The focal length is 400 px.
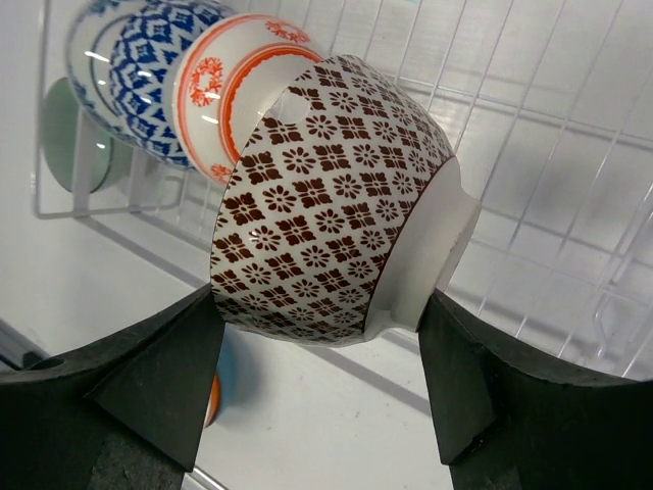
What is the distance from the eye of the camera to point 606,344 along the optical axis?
0.270m

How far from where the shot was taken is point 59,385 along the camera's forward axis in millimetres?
61

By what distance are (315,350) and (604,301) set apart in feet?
0.771

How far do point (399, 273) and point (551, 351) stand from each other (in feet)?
0.744

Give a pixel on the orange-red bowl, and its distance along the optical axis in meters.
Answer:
[240,92], 0.211 meters

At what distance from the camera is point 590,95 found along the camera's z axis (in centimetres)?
25.3

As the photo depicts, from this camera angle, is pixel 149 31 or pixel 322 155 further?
pixel 149 31

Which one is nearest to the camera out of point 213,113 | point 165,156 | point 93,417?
point 93,417

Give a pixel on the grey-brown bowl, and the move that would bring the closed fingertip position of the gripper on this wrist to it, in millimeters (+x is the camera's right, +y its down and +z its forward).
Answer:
(327,194), offset (3, -32, -40)

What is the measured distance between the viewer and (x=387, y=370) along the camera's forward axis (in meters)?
0.346

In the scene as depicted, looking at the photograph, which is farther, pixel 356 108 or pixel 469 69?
pixel 469 69

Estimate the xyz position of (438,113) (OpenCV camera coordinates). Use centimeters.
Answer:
(7.7, -9.5, 29.5)

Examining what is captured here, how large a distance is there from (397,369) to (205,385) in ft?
0.802

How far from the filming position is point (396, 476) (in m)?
0.359

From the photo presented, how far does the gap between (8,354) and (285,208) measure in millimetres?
716

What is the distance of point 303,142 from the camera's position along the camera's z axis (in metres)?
0.109

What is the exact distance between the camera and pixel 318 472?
15.66 inches

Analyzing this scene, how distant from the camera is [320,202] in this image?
11.0 cm

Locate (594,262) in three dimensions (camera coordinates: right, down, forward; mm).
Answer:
(174, 13, 266)
